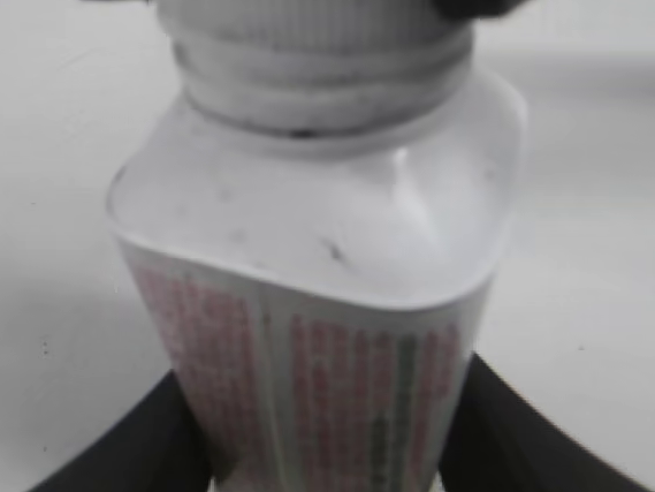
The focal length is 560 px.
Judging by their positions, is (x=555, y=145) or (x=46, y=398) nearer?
(x=46, y=398)

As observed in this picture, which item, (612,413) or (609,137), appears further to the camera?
(609,137)

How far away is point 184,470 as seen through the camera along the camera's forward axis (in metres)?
0.09

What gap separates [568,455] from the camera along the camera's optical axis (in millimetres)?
80

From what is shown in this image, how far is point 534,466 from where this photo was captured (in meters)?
0.08

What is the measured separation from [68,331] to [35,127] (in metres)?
0.12

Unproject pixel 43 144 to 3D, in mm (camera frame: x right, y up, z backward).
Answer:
(-128, 46, -253)

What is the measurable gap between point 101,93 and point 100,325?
0.15 m

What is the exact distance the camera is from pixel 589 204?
224 mm

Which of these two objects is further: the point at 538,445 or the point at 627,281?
the point at 627,281

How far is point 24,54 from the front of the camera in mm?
308

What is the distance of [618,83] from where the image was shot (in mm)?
291

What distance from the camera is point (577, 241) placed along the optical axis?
0.21 metres

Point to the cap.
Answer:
(291,4)

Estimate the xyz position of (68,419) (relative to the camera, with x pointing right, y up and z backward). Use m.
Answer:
(-0.075, -0.050, -0.166)

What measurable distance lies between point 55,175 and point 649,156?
0.26 meters

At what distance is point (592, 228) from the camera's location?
0.21 metres

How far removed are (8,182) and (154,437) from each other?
19.4 cm
